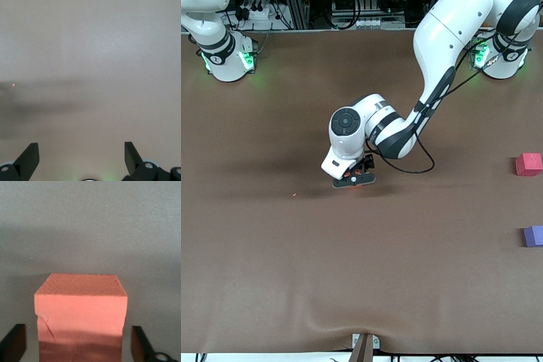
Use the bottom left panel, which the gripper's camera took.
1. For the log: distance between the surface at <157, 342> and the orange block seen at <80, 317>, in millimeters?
About 104 mm.
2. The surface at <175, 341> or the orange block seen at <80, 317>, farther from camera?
The surface at <175, 341>, it's more distant.
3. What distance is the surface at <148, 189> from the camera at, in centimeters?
The camera is 15.7 cm from the surface at <148, 189>.
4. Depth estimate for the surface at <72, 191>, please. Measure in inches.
Approximately 6.2 in.
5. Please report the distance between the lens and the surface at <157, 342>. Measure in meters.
The surface at <157, 342> sits about 0.189 m away.
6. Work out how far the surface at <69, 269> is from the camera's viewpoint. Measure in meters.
Maybe 0.172 m.
